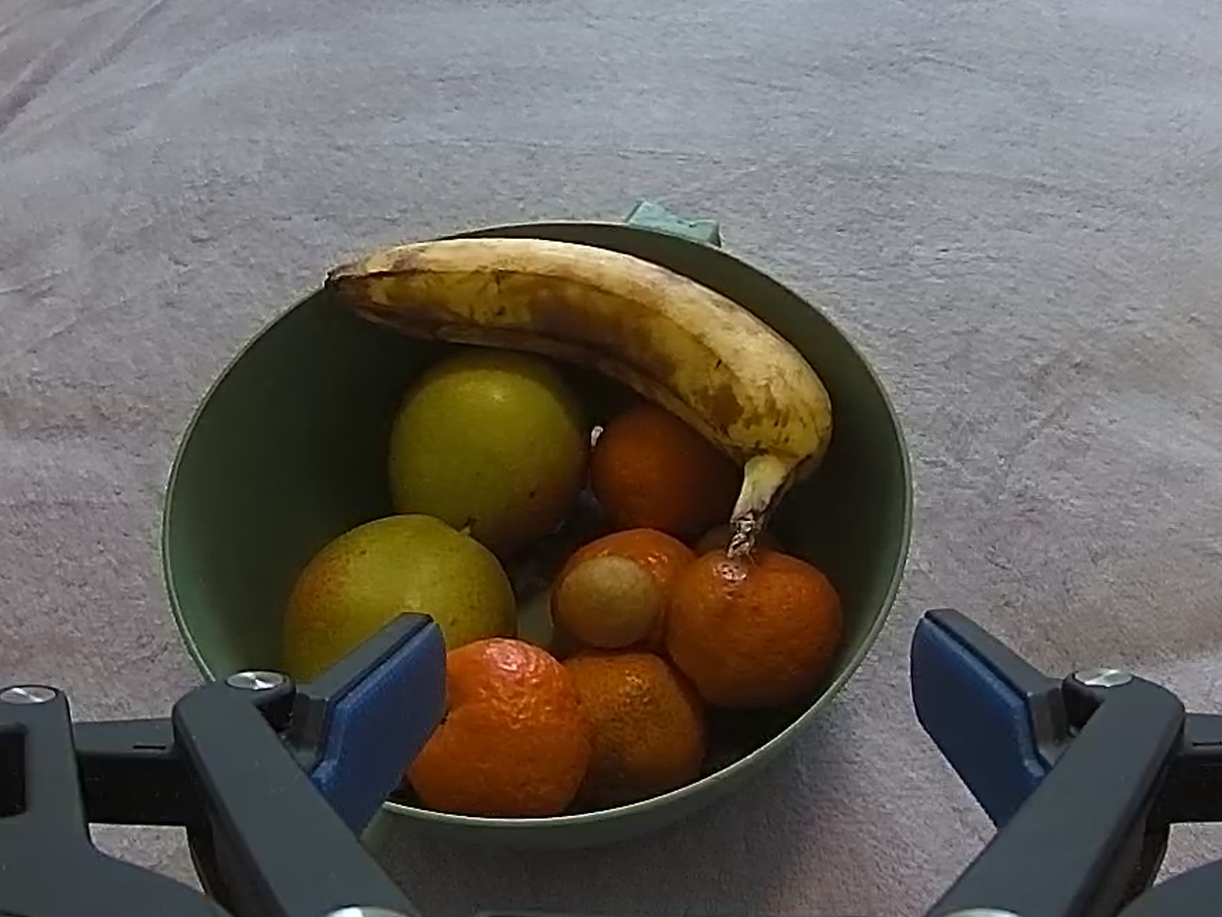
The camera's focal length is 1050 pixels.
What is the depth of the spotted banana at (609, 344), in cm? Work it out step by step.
True size ≈ 13.0 cm
Endpoints: (431, 241), (815, 464)
Size in the image = √((815 - 431)² + (464 - 241)²) = 444 px
Distance = focal length · true size / size in the image = 1050 · 13.0 / 444 = 30.7 cm
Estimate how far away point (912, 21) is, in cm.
58.6
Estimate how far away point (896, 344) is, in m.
0.393
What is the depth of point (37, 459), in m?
0.350
